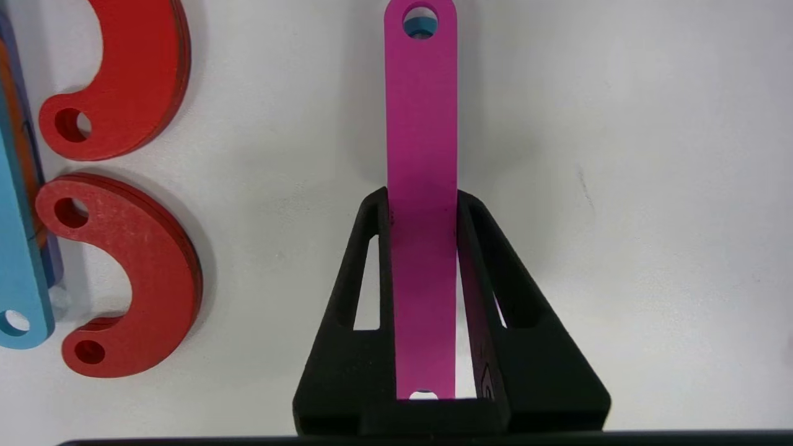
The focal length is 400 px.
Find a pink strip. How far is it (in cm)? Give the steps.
Pixel: (419, 59)
Endpoints: (388, 200), (456, 198)
Size in the image = √((456 − 388)² + (200 − 198)²) = 68 px
Real size ≈ 1.9 cm
Depth = focal length × real size ÷ size in the image = 400 × 1.9 ÷ 68 = 11.2 cm
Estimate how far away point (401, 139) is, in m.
0.107
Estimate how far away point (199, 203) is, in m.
0.129
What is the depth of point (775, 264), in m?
0.145
